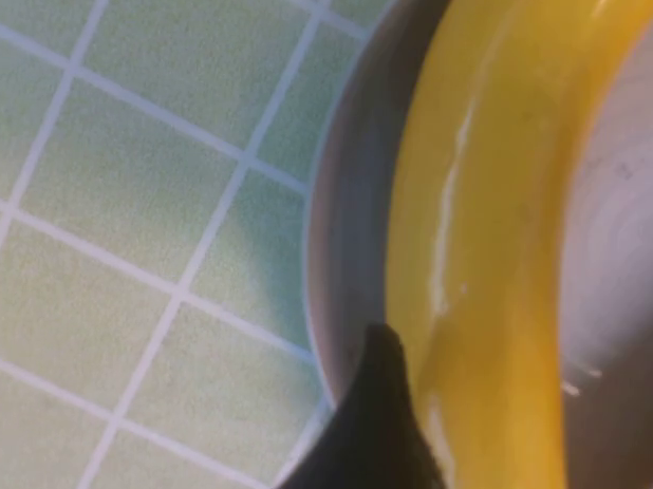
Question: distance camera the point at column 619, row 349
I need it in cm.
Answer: 18.3 centimetres

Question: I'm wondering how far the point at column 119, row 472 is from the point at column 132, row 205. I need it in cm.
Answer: 7.9 centimetres

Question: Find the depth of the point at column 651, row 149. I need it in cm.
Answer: 17.5 centimetres

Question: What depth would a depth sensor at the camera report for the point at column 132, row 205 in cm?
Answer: 18.0 centimetres

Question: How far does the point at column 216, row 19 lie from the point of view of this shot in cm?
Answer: 17.2 centimetres

